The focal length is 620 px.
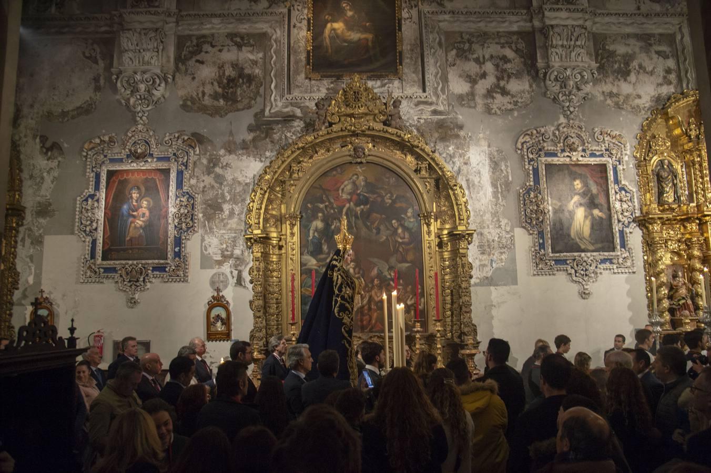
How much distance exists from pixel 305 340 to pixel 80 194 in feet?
28.6

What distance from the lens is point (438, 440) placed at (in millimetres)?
3893

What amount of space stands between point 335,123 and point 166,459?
9928 mm

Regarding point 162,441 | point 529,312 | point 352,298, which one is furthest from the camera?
point 529,312

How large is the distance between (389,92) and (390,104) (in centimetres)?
54

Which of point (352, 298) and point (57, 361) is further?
point (352, 298)

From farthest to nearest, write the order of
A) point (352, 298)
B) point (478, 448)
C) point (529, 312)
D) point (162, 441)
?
point (529, 312) > point (352, 298) > point (478, 448) > point (162, 441)

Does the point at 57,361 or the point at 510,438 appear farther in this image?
the point at 510,438

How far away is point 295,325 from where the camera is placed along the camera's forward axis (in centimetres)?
1231

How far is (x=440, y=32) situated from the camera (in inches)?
551

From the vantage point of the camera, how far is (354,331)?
12.8 metres

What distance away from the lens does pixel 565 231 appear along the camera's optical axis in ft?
43.3

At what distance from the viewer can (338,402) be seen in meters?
4.07

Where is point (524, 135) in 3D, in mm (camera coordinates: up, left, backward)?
(2192, -3650, -13516)

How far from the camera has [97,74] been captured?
13719 mm

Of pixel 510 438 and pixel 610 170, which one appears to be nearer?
pixel 510 438

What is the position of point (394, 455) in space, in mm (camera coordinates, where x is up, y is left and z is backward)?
(-1319, -232, -3748)

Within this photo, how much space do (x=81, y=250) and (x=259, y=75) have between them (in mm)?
5308

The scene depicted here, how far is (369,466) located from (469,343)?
873cm

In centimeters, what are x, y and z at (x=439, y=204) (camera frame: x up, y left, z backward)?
(68, -175, -1304)

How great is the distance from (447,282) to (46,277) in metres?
8.22

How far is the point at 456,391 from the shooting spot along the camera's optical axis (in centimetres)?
431

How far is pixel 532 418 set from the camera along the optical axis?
423 cm
